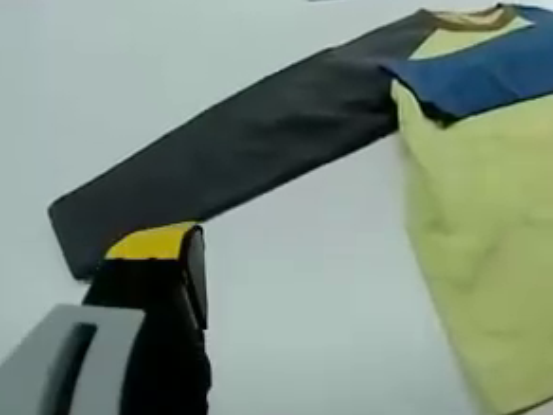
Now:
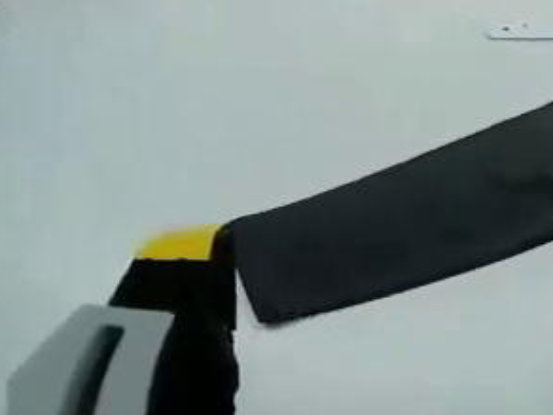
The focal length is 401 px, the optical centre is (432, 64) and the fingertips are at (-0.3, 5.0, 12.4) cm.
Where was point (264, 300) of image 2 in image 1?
[81, 261]
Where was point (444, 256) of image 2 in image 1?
[211, 200]
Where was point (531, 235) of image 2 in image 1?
[283, 170]
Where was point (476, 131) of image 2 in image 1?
[248, 86]
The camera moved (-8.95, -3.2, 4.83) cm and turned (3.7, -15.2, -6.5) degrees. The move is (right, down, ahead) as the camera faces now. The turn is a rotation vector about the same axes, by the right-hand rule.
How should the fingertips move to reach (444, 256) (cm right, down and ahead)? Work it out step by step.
Match in image 1: (211, 200)
Lens distortion: too large to triangulate
Depth ~ 23.4 cm
Right of the camera ~ 0.7 cm
Down from the camera ~ 12.2 cm
From the fingertips = (right, down, depth) - fingertips = (0.7, 12.2, 23.4) - (-0.3, 5.0, 12.4) = (1.0, 7.2, 11.0) cm
If I closed now, would that point be between the fingertips? no
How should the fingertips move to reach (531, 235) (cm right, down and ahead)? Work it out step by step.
Match in image 1: (283, 170)
Lens distortion: too large to triangulate
Depth ~ 25.0 cm
Right of the camera ~ 6.7 cm
Down from the camera ~ 11.7 cm
From the fingertips = (right, down, depth) - fingertips = (6.7, 11.7, 25.0) - (-0.3, 5.0, 12.4) = (7.0, 6.7, 12.6) cm
If I closed now, would that point be between the fingertips? no
